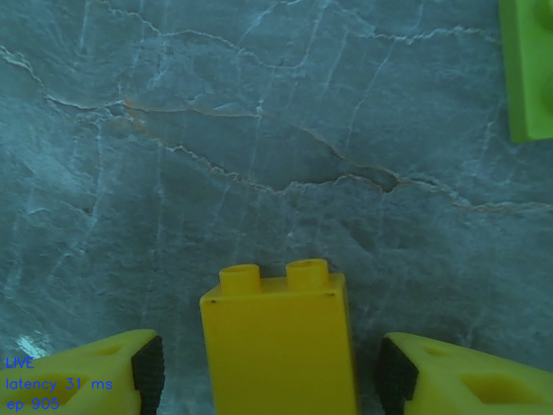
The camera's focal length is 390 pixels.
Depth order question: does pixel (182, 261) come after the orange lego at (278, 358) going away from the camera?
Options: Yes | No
Yes
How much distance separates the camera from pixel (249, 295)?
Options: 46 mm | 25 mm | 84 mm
84 mm
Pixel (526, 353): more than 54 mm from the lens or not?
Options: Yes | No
Yes
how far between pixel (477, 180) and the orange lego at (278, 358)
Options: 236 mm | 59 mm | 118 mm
59 mm
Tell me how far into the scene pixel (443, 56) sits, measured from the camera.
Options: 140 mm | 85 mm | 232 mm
85 mm
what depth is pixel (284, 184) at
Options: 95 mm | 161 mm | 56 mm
95 mm
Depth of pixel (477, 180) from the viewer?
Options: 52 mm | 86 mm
86 mm
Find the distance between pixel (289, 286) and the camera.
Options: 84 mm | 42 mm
84 mm
